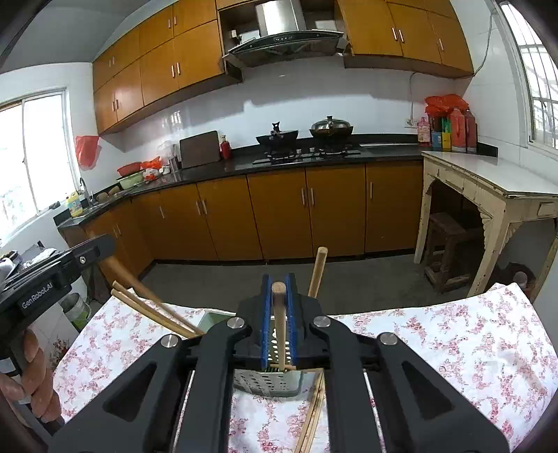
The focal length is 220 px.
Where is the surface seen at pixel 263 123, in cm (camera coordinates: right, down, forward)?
(-12.8, -89.0, 171.5)

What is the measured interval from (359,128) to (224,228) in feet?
4.51

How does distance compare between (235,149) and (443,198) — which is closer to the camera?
(443,198)

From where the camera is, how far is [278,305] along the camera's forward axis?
0.375ft

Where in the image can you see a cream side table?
(488,188)

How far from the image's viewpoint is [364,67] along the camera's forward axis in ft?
4.35

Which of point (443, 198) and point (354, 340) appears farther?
point (443, 198)

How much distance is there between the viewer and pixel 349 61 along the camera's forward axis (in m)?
1.21

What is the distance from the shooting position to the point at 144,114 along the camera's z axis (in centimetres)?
164.5

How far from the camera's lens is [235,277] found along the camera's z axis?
158.1cm

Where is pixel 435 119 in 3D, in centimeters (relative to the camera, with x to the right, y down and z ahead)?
(134.7, -91.6, 130.6)

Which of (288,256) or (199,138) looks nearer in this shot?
(288,256)

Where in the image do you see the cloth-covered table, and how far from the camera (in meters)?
(436, 345), 0.276 meters

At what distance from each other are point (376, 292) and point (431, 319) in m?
0.95

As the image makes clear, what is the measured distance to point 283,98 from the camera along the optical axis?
1592 mm

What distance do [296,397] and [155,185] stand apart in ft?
5.86

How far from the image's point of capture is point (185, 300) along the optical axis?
4.560ft

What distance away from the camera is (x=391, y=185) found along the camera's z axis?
1.24m

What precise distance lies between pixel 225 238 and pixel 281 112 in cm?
114.7
